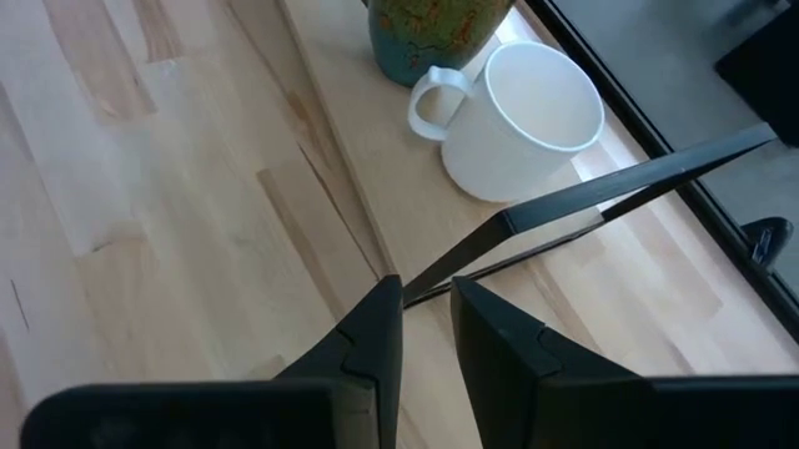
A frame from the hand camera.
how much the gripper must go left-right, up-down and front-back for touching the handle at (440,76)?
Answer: right by 1.5cm, up by 5.4cm and forward by 17.4cm
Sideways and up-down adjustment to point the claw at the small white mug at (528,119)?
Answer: right by 8.6cm and up by 2.4cm
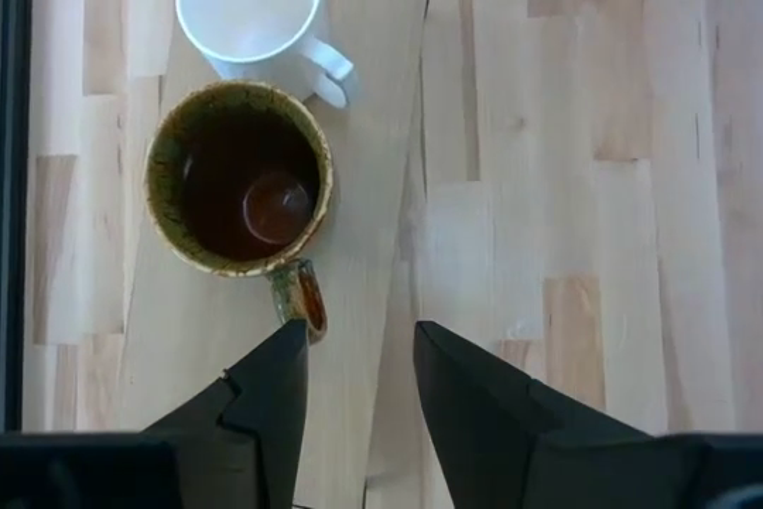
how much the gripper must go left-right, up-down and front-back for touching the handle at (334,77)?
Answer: left by 0.3cm, up by 6.4cm and forward by 19.3cm
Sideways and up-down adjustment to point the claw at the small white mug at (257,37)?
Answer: left by 4.9cm and up by 8.7cm
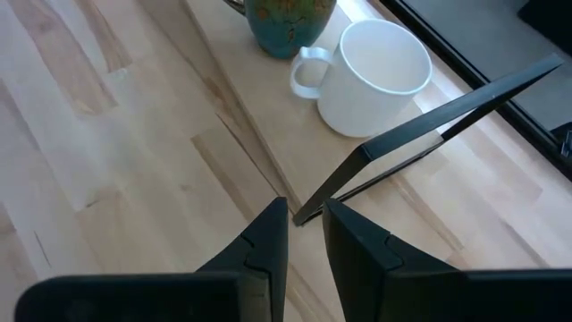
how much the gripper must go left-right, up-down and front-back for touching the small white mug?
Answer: right by 8.4cm, up by 3.6cm and forward by 21.4cm
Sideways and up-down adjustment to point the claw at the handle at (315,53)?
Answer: right by 1.5cm and up by 5.5cm
